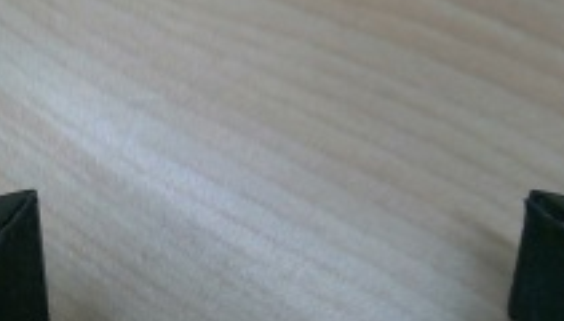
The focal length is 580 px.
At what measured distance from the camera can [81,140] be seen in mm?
118

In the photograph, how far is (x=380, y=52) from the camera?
123 millimetres

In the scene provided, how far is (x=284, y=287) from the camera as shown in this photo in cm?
10.6

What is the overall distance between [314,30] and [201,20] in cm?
2.5

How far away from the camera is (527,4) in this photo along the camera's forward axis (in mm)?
128

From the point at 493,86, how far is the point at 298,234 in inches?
1.93

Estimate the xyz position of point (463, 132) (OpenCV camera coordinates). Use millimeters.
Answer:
(35, -5, 116)

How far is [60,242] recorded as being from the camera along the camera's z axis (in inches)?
4.26

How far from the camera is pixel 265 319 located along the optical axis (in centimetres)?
10.2

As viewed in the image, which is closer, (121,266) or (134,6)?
(121,266)

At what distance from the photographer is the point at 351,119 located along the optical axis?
117mm

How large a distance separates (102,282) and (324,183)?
0.046 metres

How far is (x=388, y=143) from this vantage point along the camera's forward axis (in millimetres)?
115

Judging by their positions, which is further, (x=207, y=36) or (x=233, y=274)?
(x=207, y=36)

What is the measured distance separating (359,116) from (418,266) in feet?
0.102

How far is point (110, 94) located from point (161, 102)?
0.011 metres

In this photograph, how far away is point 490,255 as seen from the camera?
0.350ft

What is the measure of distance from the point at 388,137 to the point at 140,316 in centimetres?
5.8

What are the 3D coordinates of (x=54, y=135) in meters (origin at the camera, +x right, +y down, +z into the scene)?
(-0.048, -0.005, 0.118)

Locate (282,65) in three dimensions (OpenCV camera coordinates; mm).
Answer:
(0, -20, 123)
